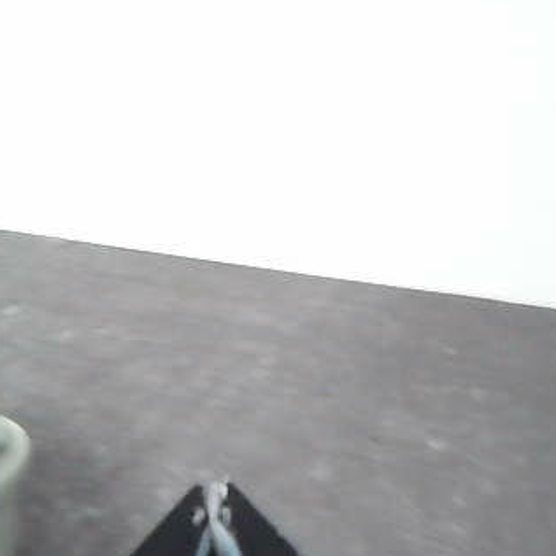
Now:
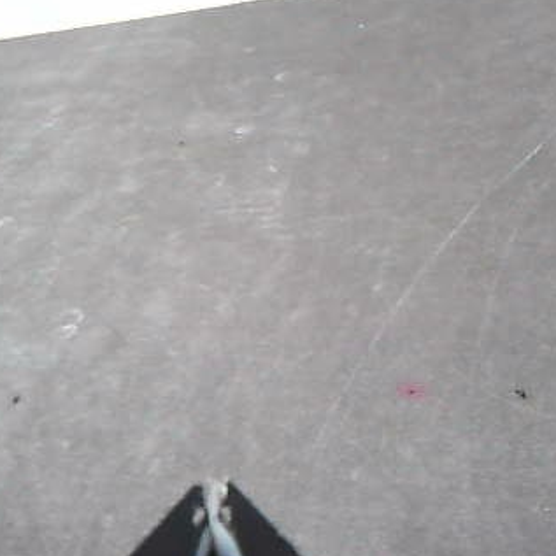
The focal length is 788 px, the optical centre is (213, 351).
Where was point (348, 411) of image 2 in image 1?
out of view
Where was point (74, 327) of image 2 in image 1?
out of view
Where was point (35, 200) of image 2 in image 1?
[235, 460]
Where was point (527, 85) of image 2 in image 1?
out of view
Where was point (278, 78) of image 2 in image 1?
[474, 394]
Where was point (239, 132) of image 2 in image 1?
[433, 446]
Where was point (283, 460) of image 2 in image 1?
out of view
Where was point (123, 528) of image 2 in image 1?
out of view
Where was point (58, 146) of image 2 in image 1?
[262, 403]
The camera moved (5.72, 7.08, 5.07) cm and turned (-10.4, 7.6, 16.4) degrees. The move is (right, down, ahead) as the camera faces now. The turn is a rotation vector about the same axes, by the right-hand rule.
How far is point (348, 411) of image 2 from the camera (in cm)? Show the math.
Same point in image 1: out of view, so can't triangulate
Estimated depth ~ 28.4 cm
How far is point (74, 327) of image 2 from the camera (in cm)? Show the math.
Same point in image 1: out of view, so can't triangulate
Estimated depth ~ 35.9 cm
